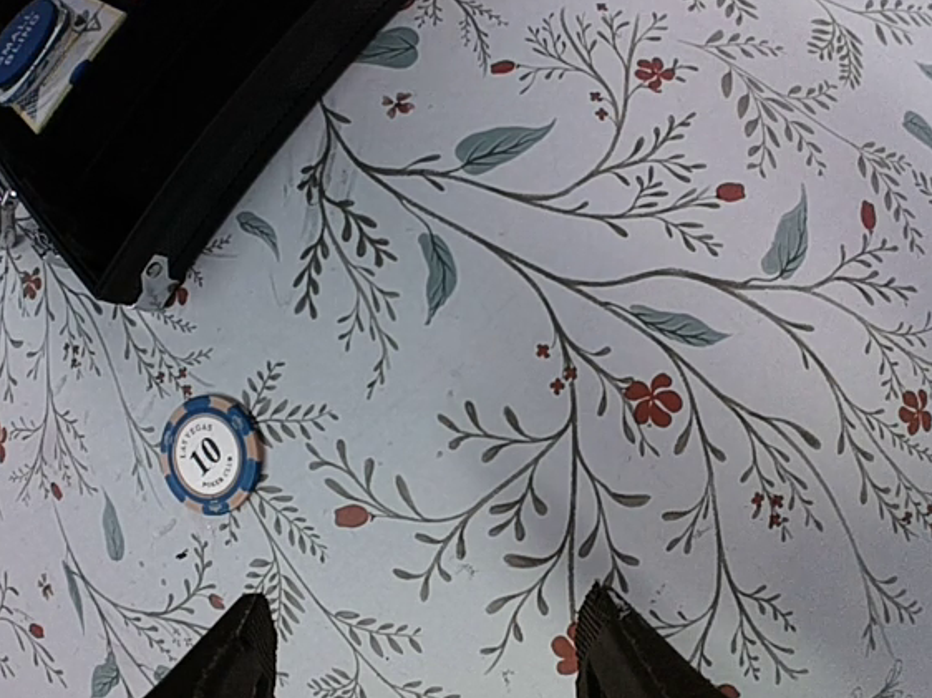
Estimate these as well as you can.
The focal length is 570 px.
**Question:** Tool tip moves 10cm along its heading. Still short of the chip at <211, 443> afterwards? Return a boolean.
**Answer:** false

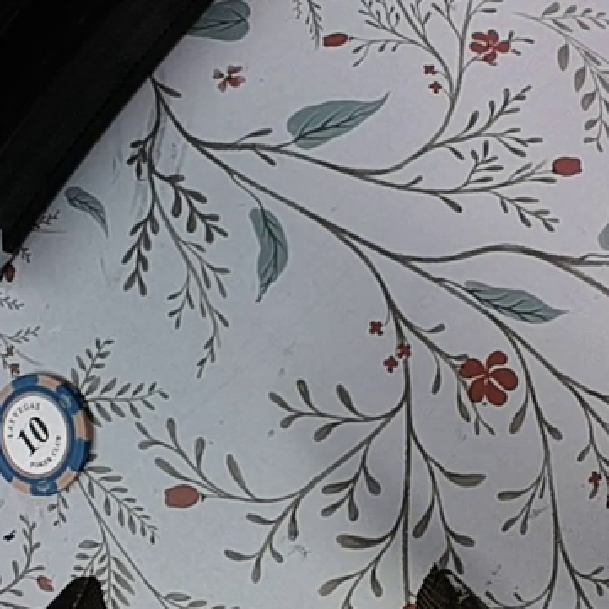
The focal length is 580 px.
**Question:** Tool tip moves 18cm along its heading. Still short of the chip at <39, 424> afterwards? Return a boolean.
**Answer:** false

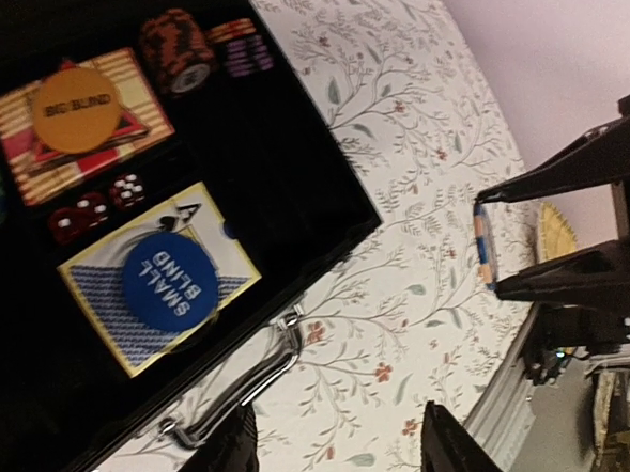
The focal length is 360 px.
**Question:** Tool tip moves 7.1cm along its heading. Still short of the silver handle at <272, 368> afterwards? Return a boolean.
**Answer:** true

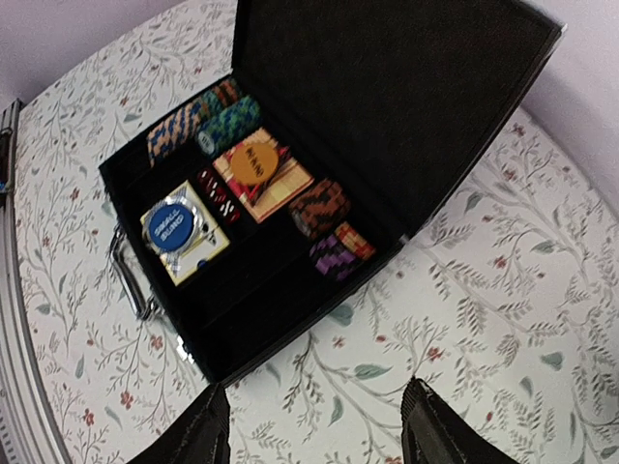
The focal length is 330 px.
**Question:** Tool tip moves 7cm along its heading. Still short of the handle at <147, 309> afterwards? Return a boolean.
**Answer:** true

